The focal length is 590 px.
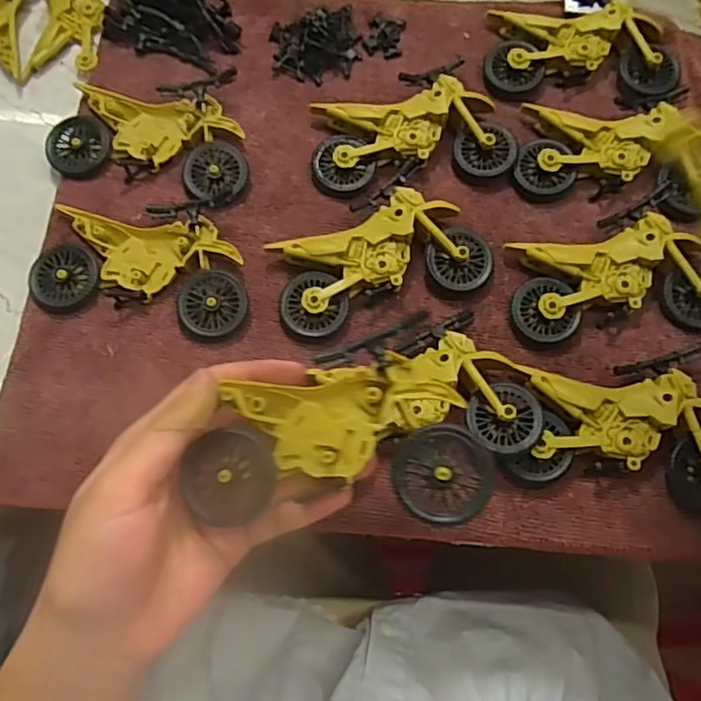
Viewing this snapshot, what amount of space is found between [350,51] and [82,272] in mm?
212

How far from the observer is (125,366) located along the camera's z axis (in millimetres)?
313

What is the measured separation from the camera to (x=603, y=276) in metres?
0.317

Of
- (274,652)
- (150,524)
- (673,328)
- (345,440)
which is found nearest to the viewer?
(150,524)

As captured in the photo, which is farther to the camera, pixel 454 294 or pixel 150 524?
pixel 454 294

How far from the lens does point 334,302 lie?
1.044ft

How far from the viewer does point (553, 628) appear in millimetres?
391

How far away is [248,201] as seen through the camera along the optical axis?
343 millimetres

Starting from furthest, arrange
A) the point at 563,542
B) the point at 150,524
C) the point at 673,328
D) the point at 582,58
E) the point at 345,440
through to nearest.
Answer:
the point at 582,58, the point at 673,328, the point at 563,542, the point at 345,440, the point at 150,524

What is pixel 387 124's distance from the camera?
0.342m

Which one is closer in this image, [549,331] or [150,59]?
[549,331]

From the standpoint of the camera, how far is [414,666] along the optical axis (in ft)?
1.184

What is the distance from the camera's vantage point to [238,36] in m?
0.374

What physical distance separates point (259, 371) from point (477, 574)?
44.7cm

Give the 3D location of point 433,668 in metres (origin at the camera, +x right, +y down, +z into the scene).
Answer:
(0.051, 0.194, 0.361)

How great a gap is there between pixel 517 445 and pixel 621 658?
237 millimetres

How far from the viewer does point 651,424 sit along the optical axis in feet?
0.961

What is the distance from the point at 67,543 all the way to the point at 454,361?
18.5 centimetres

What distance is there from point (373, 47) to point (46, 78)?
8.17 inches

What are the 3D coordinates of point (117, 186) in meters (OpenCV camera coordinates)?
(-0.136, -0.096, 0.344)

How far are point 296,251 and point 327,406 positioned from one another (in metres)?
0.111

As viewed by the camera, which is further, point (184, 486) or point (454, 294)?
point (454, 294)

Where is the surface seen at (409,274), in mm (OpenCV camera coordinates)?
(33, -42, 328)
